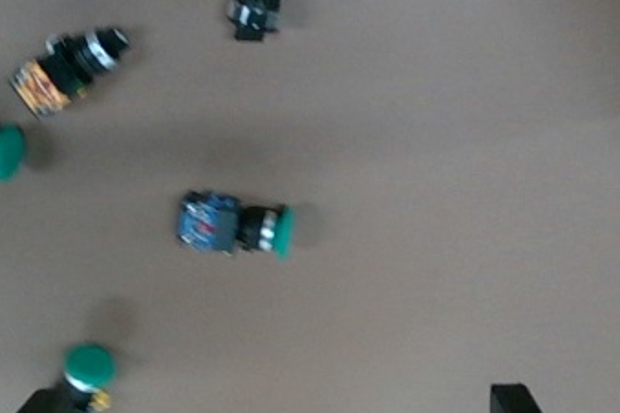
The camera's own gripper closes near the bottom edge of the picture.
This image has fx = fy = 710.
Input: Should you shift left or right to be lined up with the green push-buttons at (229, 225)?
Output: left
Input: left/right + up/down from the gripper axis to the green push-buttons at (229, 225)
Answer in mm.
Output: 56 mm left / 39 mm down
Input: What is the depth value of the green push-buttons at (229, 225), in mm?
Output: 497 mm
